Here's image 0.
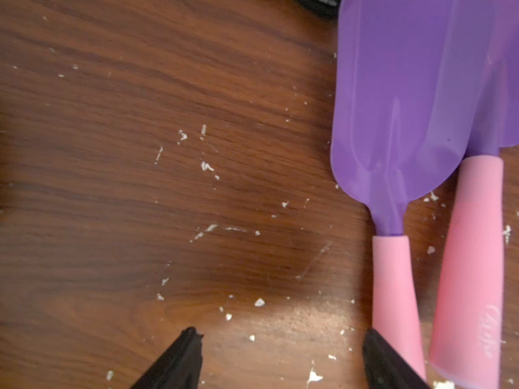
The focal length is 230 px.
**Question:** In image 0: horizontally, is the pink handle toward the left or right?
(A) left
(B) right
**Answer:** (B) right

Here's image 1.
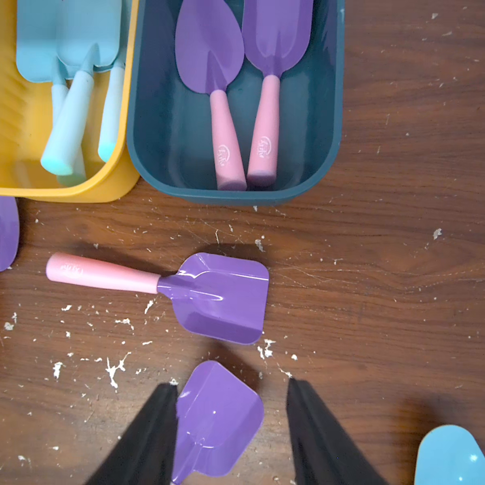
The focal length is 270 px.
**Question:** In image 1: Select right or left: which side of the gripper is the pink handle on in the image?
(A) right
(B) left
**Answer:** (B) left

